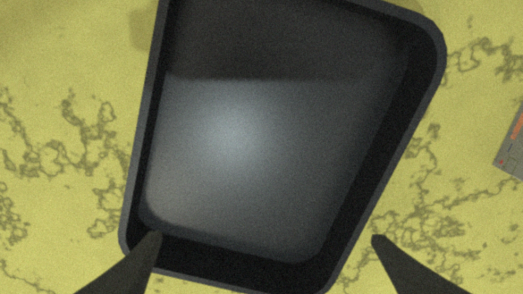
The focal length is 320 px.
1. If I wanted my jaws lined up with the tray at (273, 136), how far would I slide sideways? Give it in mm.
Roughly 13 mm to the right.
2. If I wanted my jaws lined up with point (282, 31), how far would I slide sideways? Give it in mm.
Roughly 15 mm to the right.
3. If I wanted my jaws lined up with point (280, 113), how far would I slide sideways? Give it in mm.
Roughly 16 mm to the right.
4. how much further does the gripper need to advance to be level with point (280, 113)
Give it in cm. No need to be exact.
Roughly 11 cm ahead of the tips.
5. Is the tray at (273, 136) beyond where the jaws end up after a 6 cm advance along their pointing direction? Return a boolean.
True
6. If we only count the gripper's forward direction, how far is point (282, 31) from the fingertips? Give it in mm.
107 mm along the approach axis.
